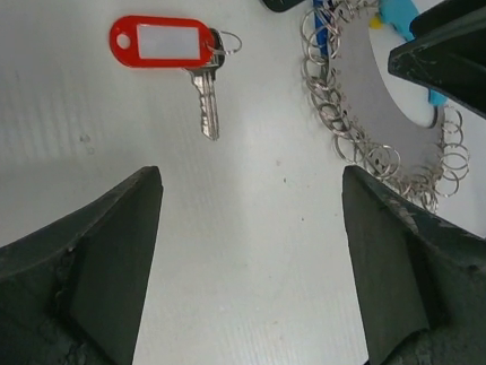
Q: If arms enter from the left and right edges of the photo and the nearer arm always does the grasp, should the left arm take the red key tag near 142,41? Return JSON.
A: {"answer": "yes"}
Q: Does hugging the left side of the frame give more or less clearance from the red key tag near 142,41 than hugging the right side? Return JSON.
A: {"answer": "less"}
